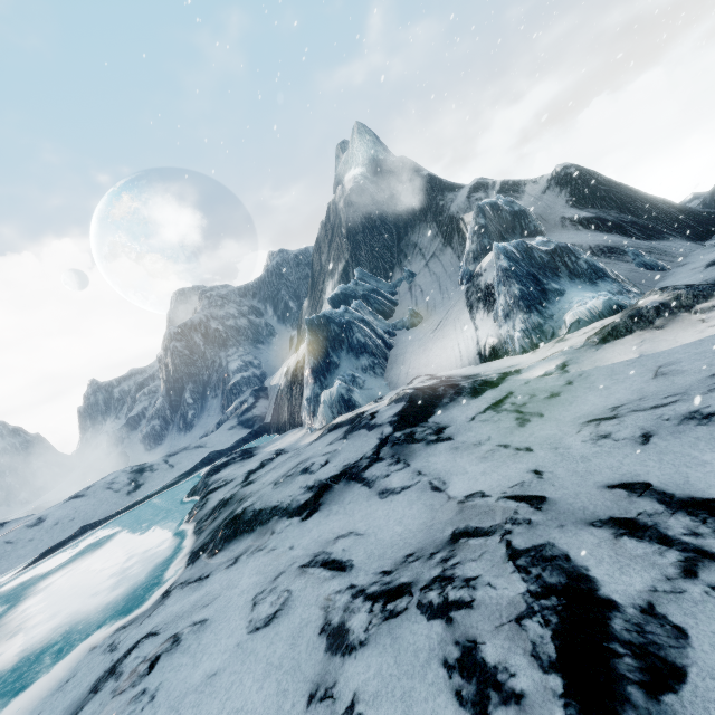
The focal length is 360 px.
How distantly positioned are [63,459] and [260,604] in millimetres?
96196

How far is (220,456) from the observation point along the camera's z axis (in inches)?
1287

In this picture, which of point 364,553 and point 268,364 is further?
point 268,364

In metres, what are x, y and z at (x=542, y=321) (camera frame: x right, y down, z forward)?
(9.12, -1.79, 17.62)

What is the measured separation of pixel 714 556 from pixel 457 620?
8.54 ft

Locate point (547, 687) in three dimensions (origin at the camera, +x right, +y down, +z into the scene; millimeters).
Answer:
(1514, 2624, 2842)

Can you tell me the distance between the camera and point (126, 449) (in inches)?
2485

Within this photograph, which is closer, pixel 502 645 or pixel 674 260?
pixel 502 645

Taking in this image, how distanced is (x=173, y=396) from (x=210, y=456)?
3677cm

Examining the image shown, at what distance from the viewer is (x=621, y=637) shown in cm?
304

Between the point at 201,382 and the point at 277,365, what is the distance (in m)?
14.4

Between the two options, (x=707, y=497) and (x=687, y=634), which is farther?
(x=707, y=497)

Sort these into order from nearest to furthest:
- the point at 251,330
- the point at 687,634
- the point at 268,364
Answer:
the point at 687,634 → the point at 268,364 → the point at 251,330

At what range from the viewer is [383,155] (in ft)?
162

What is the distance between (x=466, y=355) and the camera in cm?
2042

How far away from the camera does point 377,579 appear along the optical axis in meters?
5.43

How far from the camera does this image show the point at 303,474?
11.8 m

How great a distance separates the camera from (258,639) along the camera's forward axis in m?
5.45

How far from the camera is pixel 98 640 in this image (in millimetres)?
8820

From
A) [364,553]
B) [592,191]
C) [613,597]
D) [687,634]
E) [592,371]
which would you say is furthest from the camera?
[592,191]

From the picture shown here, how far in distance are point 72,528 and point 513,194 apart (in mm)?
47949

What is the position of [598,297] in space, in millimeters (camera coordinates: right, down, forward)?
(10417, -2586, 15469)

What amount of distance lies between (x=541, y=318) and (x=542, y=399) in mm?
9023
